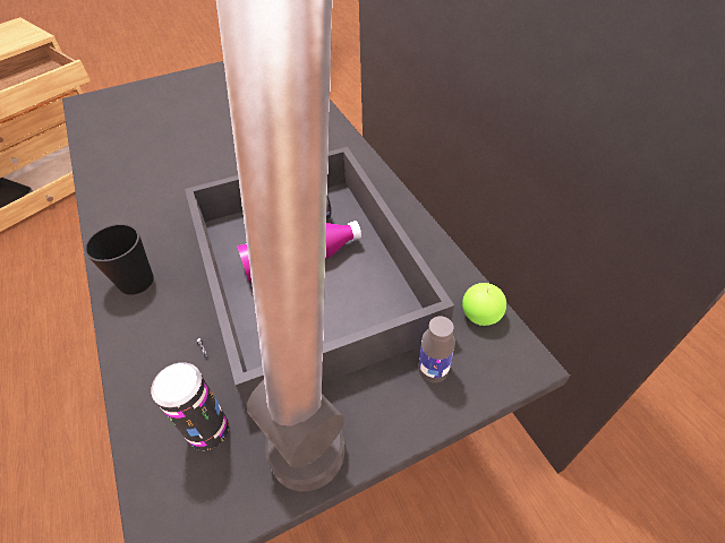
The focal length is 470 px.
Prompt: Of the two, the can at pixel column 190, row 405 and the surface at column 391, row 540, which one is farther back?
Response: The surface at column 391, row 540.

Prompt: Would you say the surface at column 293, row 431 sits under 12 inches away from the camera? True or false?
Response: False.

Prompt: Please determine whether the cup at pixel column 126, row 266 is closer to the camera than the bottle at pixel column 436, row 350. True or false?
Response: False.

Prompt: how far is it the can at pixel column 190, row 405 to the cup at pixel column 126, row 266
Roughly is fine.
Response: ~12 inches.

Prompt: Straight-line distance, the surface at column 201, row 343 to the bottle at pixel column 436, row 350? Roughly is fine.
Response: ~14 inches.

Prompt: dist the surface at column 418, row 365 to the surface at column 225, row 485? Roughly is fine.
Response: ~11 inches.

